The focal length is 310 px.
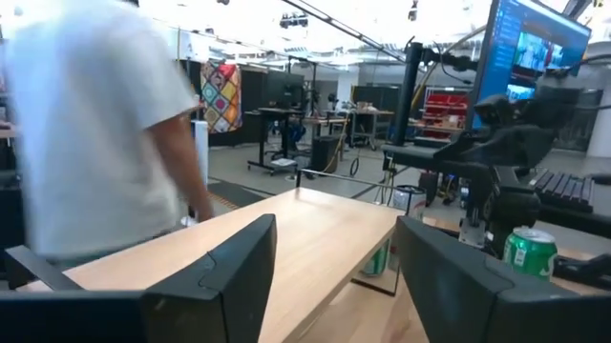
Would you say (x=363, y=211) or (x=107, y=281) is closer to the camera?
(x=107, y=281)

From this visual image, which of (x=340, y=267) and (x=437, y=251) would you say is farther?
(x=340, y=267)

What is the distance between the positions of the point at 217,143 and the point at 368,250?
5828mm

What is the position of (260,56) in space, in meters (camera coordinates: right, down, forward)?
(-0.868, -2.127, 5.567)

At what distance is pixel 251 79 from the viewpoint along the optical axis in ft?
18.341

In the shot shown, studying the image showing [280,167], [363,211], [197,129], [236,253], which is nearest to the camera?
[236,253]

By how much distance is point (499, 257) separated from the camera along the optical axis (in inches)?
24.98

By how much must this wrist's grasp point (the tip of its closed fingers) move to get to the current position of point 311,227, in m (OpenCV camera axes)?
(-0.006, 0.048, 0.283)

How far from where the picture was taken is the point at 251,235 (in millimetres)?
86

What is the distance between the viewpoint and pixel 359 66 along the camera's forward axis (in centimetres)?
545.0

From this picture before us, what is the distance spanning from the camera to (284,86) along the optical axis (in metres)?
4.377

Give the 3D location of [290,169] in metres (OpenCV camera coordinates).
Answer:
(-0.262, -0.078, 4.622)

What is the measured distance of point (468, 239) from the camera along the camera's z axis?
0.687 metres

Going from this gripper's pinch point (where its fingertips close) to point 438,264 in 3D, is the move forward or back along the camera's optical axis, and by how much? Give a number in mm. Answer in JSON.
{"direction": "back", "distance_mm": 33}

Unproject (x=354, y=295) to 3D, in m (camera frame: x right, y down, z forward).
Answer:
(0.075, 0.197, 0.499)

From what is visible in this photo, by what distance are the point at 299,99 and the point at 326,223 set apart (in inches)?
167.30

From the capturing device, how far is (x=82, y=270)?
0.264m

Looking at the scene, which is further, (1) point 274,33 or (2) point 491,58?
(1) point 274,33

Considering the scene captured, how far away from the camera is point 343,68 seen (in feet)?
17.896

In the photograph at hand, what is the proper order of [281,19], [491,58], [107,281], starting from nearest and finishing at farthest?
[107,281]
[491,58]
[281,19]

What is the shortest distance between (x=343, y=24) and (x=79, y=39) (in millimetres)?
5082

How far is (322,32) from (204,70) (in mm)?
2158

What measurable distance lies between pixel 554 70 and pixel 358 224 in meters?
0.427

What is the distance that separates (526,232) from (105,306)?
581 millimetres

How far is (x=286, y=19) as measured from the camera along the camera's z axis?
5.267 meters

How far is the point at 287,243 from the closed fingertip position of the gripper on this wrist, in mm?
243

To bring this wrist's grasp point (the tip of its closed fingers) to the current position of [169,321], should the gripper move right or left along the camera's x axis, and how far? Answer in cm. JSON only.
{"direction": "left", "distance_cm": 2.8}
